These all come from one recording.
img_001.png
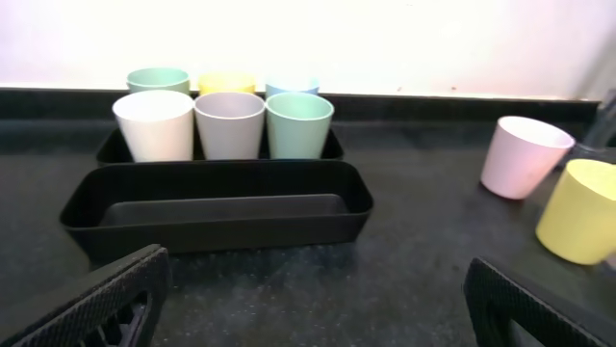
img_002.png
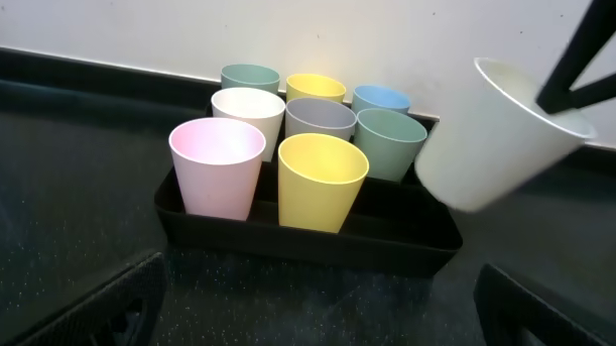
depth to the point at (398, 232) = 34.8 centimetres.
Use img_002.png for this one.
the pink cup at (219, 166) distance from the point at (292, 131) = 12.3 centimetres.
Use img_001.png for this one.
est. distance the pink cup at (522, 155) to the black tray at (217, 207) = 36.3 centimetres.
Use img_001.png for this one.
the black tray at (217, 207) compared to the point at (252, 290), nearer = The point at (252, 290).
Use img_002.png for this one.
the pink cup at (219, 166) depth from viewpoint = 24.8 centimetres.
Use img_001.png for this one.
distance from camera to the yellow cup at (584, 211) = 29.3 centimetres.
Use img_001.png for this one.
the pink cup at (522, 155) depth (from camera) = 37.2 centimetres.
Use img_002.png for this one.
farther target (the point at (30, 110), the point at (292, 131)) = The point at (30, 110).
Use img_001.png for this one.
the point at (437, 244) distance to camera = 32.3 centimetres.
